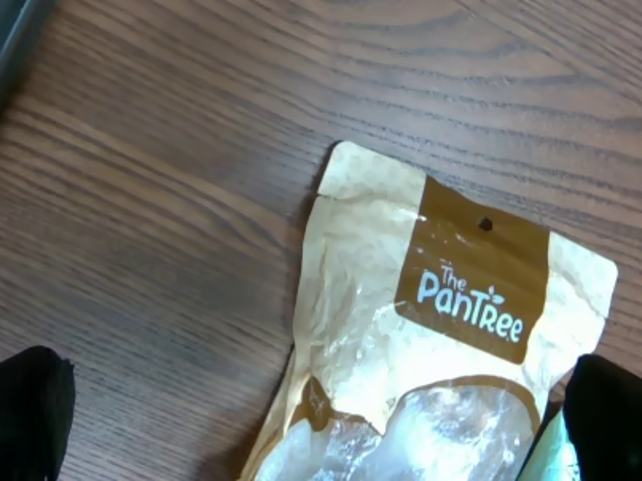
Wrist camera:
gap fingertips the tan pouch ... 5.3 inches
